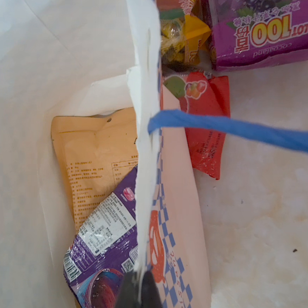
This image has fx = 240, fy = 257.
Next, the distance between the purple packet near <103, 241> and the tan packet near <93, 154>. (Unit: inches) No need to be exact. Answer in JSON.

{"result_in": 5}

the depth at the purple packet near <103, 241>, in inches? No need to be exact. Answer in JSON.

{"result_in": 11}

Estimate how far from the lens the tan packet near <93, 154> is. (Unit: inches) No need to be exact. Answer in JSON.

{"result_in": 13}

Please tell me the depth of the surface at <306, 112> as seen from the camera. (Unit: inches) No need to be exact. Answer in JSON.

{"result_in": 13}

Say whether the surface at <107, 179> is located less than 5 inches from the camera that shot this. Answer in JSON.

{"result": false}

